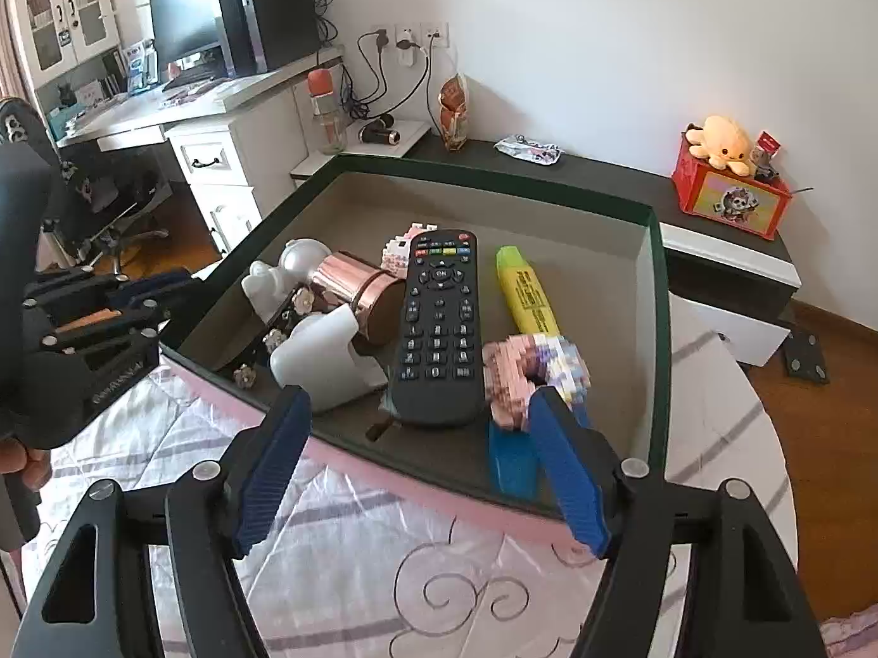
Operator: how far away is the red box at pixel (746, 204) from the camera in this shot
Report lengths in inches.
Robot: 29.2
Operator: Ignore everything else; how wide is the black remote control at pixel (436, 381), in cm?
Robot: 4.1
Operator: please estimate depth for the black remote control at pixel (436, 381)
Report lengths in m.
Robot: 0.178
